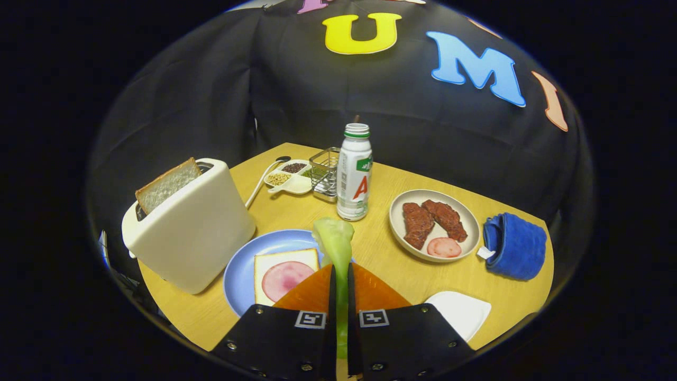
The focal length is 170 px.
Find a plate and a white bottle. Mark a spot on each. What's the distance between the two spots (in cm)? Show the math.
Plate: at (417, 196), depth ~ 38.6 cm
White bottle: at (353, 171), depth ~ 28.4 cm
Gap across the image ~ 16.9 cm
Depth gap = 38.6 - 28.4 = 10.2 cm
Straight-line distance = sqrt(gap across the image**2 + depth gap**2) = sqrt(16.9**2 + 10.2**2) = 19.7 cm
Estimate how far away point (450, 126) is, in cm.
44.9
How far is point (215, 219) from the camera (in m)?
0.20
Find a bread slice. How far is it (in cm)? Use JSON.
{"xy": [304, 255], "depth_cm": 20.6}
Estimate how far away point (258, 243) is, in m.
0.25
